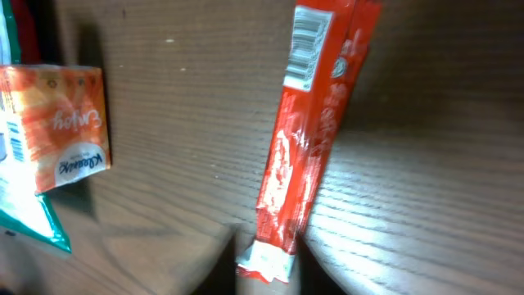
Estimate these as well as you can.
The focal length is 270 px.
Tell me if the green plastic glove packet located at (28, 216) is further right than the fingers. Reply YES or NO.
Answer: NO
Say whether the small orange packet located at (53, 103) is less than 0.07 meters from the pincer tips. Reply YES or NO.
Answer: NO
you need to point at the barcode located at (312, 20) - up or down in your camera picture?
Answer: Seen from the hand camera, aiming at the barcode located at (312, 20) calls for a shift up.
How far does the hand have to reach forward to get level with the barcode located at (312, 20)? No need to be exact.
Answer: In the pointing direction, the distance still to close between the jaws and the barcode located at (312, 20) is 0.04 meters.
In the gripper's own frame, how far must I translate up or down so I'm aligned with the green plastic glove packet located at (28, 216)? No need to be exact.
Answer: The up/down move of the end effector in its own frame that lines it up with the green plastic glove packet located at (28, 216) is 0.06 meters down.
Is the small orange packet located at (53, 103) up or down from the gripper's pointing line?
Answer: For pointing at the small orange packet located at (53, 103), the required vertical shift in gripper coordinates is up.
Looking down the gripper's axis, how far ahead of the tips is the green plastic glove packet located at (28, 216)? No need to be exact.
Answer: Measured along the approach axis, the fingertips are short of the green plastic glove packet located at (28, 216) by 0.09 meters.
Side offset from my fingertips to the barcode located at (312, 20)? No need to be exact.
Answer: Centering the tool tip on the barcode located at (312, 20) calls for a sideways translation of 0.02 meters to the right.
